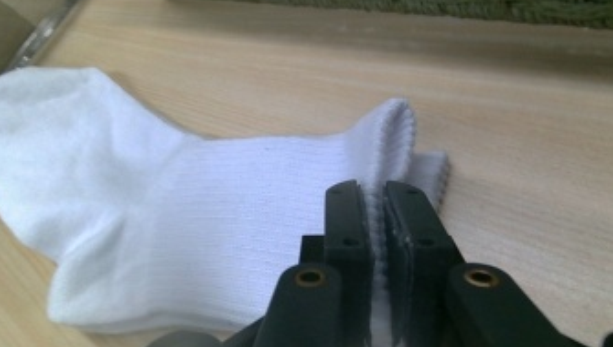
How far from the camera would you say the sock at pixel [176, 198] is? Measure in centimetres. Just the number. 16.6
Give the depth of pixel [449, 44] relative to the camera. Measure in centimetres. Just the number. 15.5
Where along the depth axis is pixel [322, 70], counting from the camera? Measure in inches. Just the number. 7.0
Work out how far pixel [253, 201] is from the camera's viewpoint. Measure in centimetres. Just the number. 14.2
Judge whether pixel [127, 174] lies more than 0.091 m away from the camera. Yep
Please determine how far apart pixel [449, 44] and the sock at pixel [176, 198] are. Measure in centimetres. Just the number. 12.6
